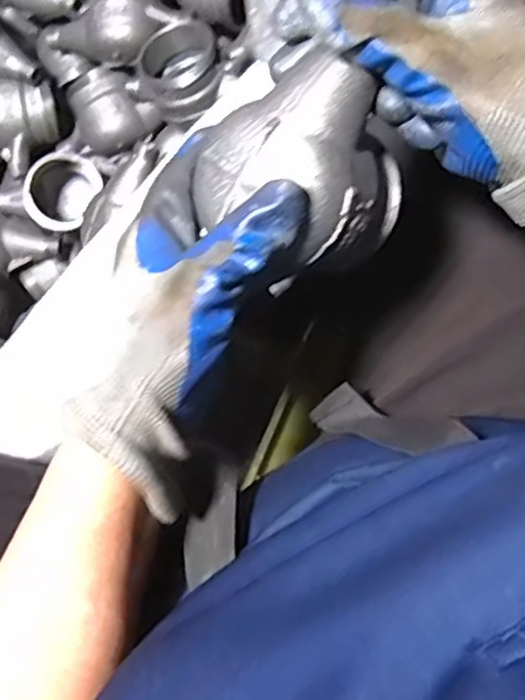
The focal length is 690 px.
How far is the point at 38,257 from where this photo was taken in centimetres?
71.3

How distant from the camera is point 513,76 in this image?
0.268 m

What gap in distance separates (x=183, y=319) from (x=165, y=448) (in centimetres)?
5.8

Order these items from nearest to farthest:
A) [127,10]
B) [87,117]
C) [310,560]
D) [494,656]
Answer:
[494,656] < [310,560] < [127,10] < [87,117]

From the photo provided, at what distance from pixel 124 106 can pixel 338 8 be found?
48.5cm

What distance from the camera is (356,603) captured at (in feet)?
0.714

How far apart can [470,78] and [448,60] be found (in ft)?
0.036

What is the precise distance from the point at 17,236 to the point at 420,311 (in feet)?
1.378

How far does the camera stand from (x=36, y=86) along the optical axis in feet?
2.254

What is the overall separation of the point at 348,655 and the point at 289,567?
0.046 meters

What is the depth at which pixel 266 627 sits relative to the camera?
0.721 ft

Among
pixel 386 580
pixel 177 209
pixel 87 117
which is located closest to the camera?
pixel 386 580

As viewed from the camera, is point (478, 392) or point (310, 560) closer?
point (310, 560)

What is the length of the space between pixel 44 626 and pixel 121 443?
7.9cm

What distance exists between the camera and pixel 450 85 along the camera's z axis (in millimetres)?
269

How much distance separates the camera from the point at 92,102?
710 millimetres

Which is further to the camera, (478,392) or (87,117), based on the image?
(87,117)

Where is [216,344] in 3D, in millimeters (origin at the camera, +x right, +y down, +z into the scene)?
(-20, -3, 291)

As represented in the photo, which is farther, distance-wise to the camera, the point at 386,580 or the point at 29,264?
the point at 29,264

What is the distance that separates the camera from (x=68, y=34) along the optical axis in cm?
67.1

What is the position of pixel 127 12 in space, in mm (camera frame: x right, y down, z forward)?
(-131, -328, 643)

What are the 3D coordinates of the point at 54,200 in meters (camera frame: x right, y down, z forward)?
(-0.232, -0.168, 0.754)

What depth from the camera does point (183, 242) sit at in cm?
31.8
